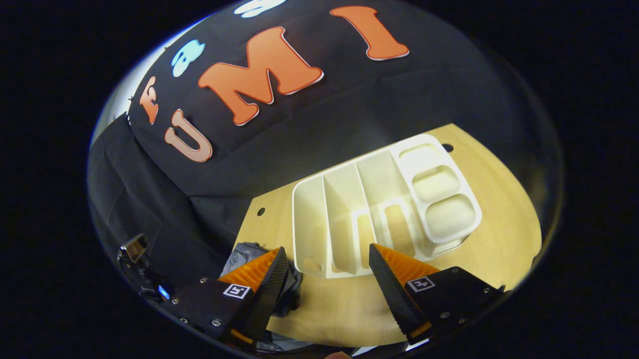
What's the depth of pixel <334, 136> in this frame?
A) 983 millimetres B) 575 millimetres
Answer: B)
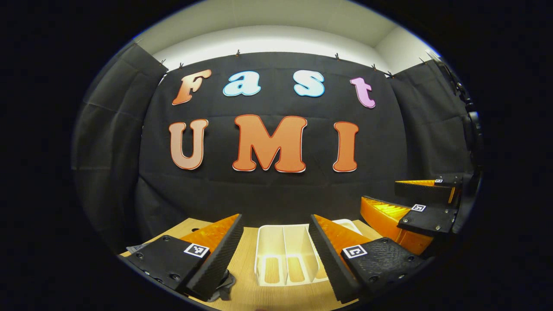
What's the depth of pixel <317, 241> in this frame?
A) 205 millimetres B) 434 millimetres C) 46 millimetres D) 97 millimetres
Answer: D)
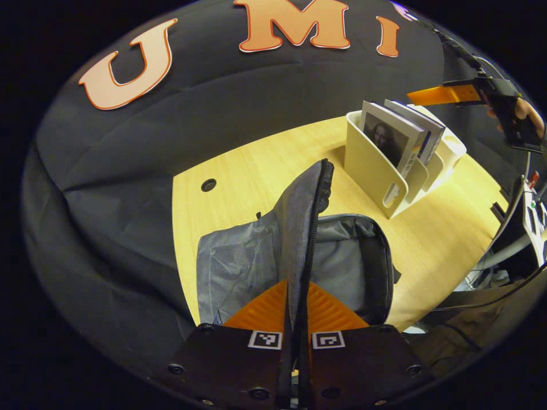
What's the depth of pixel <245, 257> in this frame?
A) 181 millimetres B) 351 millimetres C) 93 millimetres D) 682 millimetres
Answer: B)
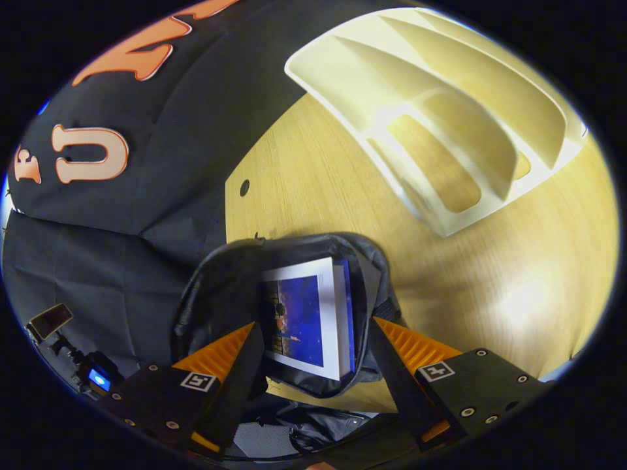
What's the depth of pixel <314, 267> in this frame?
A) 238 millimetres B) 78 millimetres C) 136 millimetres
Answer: A)
